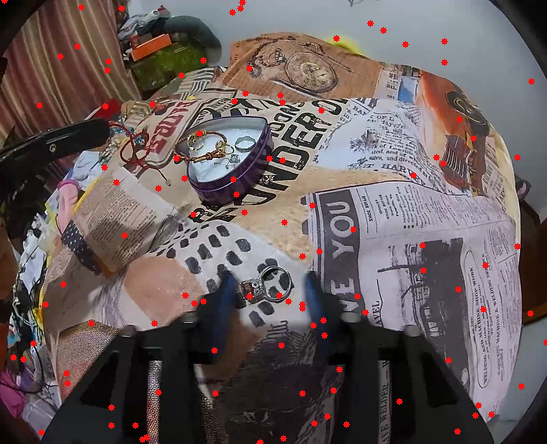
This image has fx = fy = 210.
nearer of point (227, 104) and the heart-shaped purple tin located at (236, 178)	The heart-shaped purple tin located at (236, 178).
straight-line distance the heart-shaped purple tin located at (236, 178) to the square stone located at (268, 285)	10.2 cm.
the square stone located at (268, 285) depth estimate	11.9 cm.
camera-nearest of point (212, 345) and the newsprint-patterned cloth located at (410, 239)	Point (212, 345).
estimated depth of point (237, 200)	19.8 cm.
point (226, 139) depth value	21.2 cm.
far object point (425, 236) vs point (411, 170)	Point (411, 170).
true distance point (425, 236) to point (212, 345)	15.7 cm.
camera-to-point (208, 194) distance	18.6 cm.
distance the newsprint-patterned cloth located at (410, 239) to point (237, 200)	15.4 cm.
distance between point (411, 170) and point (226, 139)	18.9 cm.
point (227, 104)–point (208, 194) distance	20.1 cm.
